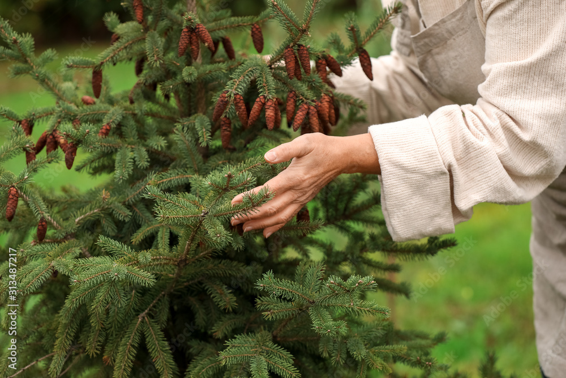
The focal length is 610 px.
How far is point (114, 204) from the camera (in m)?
0.822
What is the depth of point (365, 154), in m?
0.795
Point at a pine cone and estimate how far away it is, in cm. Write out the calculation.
Position in the image: (11, 203)
Opposite edges: (9, 221), (13, 186)
Apparent span = sqrt((13 - 9)^2 + (221 - 186)^2) = 35 px
True span: about 4.3 cm
Distance from the camera = focal length * true span / apparent span = 610 * 4.3 / 35 = 74.9 cm
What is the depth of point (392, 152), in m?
0.785
